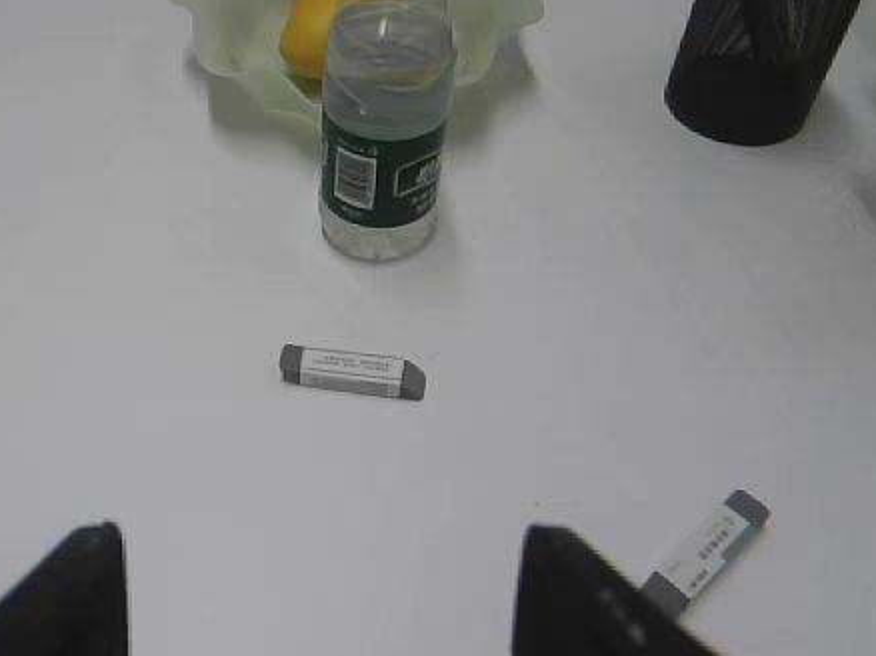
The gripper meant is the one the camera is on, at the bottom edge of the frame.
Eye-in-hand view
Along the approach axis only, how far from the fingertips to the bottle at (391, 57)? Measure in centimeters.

32.6

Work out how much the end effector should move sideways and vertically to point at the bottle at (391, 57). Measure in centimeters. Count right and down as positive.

[+3.5, -3.5]

